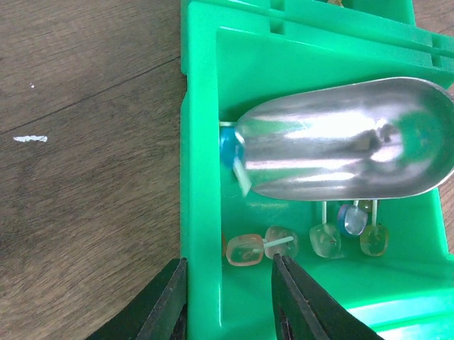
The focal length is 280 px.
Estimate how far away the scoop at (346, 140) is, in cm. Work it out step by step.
Physical size ~ 5.7 cm
Edges: (341, 86), (352, 199)
Apparent size = sqrt((352 - 341)**2 + (199 - 86)**2) = 114 px
Depth = focal length * physical size / apparent size = 280 * 5.7 / 114 = 14.0 cm
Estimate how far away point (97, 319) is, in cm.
14.3
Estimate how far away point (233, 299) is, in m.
0.111
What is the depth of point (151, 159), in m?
0.163
